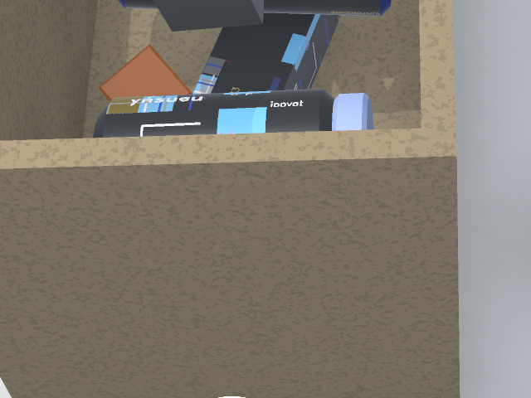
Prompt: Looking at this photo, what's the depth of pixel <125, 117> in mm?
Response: 721 mm.

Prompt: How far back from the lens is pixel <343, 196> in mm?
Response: 585 mm.

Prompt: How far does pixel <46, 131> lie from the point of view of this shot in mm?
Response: 769 mm.

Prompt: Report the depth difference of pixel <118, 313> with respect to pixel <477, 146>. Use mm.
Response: -155 mm.

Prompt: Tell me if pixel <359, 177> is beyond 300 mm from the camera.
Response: Yes.

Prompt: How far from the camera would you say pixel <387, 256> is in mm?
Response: 621 mm.

